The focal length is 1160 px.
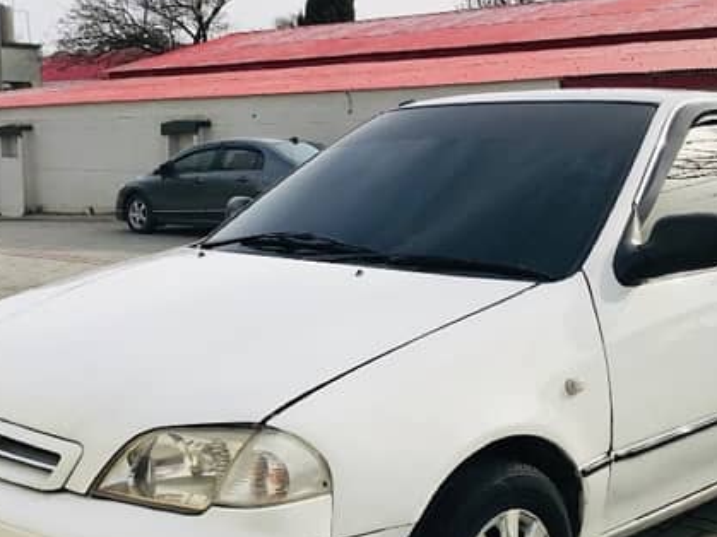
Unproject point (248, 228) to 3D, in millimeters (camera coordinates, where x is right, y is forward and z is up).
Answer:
(-391, 4144, 143)

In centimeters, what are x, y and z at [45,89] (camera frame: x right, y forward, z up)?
(-855, 3183, 488)

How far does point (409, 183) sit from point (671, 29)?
22517 mm

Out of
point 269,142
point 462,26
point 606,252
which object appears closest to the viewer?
point 606,252

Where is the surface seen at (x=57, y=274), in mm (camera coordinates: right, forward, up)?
(-3482, 13412, -72)

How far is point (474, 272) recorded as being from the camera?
3.39 meters

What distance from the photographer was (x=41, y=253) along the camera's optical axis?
16.3 metres

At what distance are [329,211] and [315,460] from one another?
5.03ft

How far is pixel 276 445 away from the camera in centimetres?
259

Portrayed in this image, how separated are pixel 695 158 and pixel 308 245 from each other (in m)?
1.35

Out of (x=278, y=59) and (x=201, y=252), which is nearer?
(x=201, y=252)

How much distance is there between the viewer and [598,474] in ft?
10.6

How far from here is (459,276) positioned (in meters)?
3.37

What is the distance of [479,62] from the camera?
24892 millimetres

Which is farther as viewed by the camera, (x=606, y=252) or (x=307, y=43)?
(x=307, y=43)

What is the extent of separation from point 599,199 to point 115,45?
59.6 m

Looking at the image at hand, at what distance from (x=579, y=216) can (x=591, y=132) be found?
46cm

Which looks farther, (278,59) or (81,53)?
(81,53)

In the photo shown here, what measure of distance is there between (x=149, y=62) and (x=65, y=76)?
90.0 feet

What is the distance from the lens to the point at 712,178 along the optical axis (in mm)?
3969

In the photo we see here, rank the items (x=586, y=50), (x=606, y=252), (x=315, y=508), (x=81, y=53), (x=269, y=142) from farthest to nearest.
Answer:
(x=81, y=53), (x=586, y=50), (x=269, y=142), (x=606, y=252), (x=315, y=508)

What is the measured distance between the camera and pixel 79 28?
198 feet

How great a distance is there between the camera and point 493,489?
2867 millimetres
